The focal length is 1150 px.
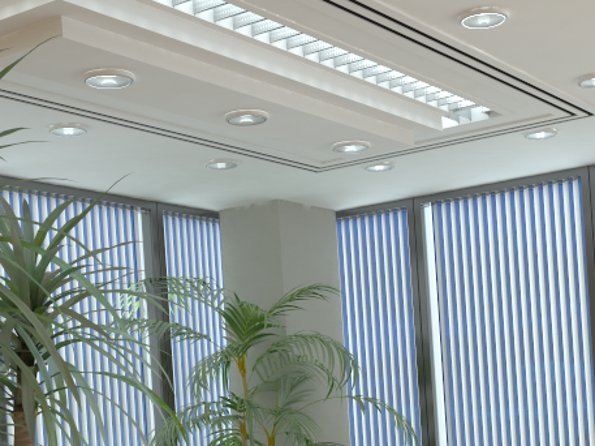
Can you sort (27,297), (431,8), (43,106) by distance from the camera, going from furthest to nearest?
1. (43,106)
2. (431,8)
3. (27,297)

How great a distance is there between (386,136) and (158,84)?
5.43 ft

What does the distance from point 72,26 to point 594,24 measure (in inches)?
92.6

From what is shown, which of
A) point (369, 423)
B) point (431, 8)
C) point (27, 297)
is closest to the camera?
point (27, 297)

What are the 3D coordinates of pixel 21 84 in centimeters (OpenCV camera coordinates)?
(-135, -66, 591)

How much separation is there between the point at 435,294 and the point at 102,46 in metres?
5.09

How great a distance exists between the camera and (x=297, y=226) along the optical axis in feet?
30.7

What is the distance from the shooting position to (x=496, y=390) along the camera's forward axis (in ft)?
29.5

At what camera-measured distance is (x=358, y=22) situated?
205 inches

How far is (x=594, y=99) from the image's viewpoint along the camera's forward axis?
22.1 ft

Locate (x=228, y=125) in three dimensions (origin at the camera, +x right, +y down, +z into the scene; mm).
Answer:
(-354, -491, 6154)

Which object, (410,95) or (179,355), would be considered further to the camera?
(179,355)

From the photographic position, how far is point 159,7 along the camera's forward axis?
4.96m

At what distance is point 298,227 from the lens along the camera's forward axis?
9367 millimetres

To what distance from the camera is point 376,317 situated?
31.9 ft

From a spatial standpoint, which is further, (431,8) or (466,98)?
(466,98)

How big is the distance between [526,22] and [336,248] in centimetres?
459

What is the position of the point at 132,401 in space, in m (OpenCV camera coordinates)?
(-1.24, 1.33, 8.61)

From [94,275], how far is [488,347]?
309 centimetres

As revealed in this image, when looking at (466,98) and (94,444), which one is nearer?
(466,98)

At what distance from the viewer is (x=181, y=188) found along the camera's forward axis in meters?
8.60

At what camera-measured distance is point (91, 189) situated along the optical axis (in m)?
8.47

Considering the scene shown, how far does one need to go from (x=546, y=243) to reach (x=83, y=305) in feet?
11.5
